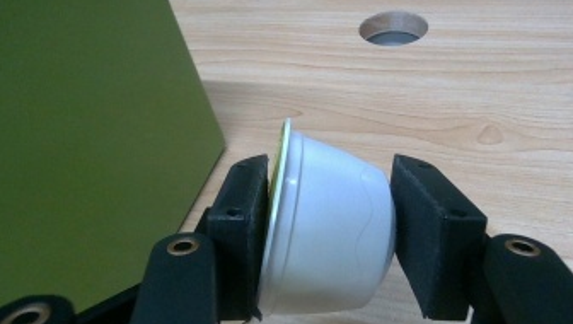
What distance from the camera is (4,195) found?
0.336 feet

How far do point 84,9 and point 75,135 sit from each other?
4.0cm

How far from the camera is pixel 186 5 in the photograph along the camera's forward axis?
0.371 m

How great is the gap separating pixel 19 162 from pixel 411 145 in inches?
6.66

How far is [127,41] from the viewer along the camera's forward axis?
0.138 m

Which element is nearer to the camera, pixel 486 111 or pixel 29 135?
pixel 29 135

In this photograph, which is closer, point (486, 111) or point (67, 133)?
point (67, 133)

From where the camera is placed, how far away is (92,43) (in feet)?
0.408

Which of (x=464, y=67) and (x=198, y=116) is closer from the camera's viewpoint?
(x=198, y=116)

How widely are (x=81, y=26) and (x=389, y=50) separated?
0.656 ft

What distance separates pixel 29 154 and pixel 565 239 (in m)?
0.195

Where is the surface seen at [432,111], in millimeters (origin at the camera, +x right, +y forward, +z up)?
(84, 212, 29)

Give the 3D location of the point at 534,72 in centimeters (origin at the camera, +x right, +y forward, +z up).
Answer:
(14.9, 21.9, 5.4)

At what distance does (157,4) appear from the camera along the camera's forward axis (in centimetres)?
15.1

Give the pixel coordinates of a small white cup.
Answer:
[326,231]

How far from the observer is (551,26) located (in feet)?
0.810

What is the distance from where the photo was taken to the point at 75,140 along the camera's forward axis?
0.122 meters

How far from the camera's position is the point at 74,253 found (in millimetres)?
126
